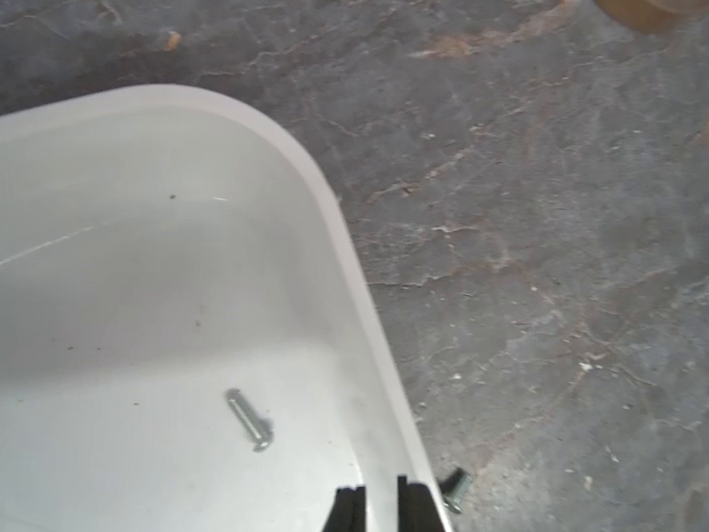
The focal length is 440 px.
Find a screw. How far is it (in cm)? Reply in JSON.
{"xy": [258, 429], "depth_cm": 18.2}
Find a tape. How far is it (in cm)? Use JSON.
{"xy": [644, 3], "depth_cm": 22.3}
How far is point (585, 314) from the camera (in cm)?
22.5
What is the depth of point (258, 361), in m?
0.18
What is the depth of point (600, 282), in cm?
22.8
